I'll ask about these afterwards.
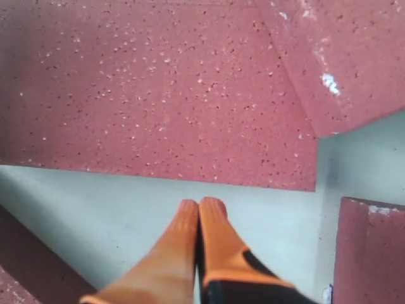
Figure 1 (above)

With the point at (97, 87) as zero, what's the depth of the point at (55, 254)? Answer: 1.7 in
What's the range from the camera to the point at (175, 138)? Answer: 7.5 in
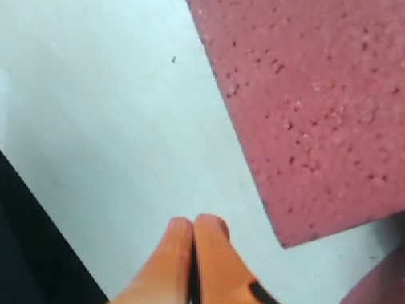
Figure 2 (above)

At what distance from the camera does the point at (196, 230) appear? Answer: 4.1 in
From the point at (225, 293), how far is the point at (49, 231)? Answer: 12.9 in
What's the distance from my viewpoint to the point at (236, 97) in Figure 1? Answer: 7.4 in
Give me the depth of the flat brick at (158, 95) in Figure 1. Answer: 7.6 in
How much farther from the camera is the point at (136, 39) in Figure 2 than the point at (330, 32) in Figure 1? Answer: 4.6 in
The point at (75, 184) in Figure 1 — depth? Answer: 9.7 in
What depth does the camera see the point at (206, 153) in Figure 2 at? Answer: 9.6 in
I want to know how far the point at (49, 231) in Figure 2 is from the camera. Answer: 14.4 in
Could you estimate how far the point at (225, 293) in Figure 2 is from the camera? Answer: 3.0 in
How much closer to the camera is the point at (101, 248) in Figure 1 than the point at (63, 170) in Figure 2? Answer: 2.3 in
